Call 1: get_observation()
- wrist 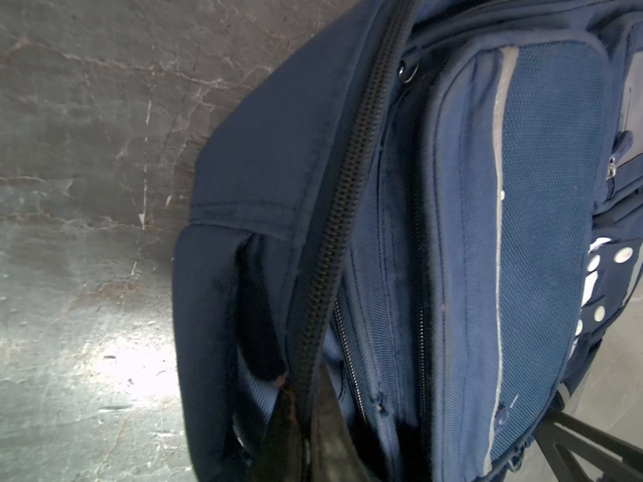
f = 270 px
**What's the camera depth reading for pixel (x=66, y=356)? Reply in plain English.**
Depth: 106 millimeters.

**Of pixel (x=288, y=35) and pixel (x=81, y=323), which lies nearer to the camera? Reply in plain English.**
Looks like pixel (x=81, y=323).

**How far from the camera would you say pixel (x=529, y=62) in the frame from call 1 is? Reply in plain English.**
Somewhere near 111 millimeters.

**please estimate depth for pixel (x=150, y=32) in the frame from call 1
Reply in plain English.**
That's 100 millimeters.

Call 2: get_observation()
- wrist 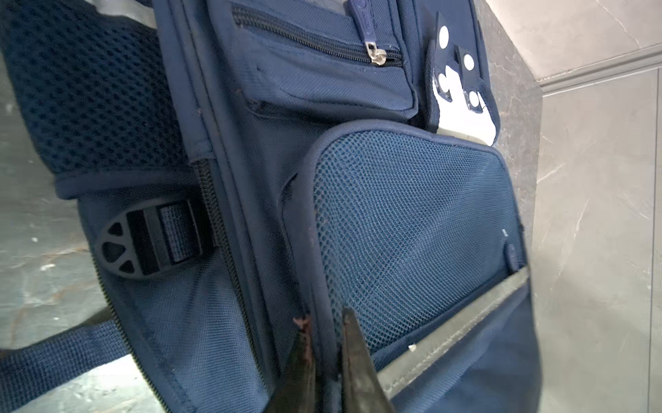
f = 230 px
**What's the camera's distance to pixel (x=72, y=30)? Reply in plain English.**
I'd say 97 millimeters.

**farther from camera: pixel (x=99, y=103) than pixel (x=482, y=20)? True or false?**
false

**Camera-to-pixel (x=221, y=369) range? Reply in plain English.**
About 135 millimeters.

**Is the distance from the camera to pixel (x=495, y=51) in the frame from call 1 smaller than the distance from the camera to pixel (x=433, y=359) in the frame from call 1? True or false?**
true

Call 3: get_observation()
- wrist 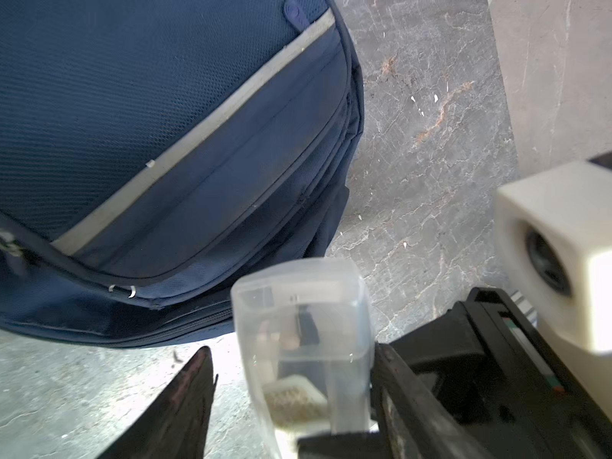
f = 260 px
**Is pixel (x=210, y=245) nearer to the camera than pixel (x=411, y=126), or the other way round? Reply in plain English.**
Closer: pixel (x=210, y=245)

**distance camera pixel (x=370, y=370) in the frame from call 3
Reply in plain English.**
I'd say 91 millimeters.

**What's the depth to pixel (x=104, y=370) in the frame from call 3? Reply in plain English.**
Estimated at 197 millimeters.

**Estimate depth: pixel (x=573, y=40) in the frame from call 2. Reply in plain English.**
I'd say 500 millimeters.

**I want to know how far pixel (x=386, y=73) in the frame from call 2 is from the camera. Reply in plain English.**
Roughly 154 millimeters from the viewpoint.

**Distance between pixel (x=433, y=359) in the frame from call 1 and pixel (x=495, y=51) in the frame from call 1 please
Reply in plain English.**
~117 millimeters

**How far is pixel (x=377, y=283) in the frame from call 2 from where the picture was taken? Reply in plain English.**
Somewhere near 107 millimeters.

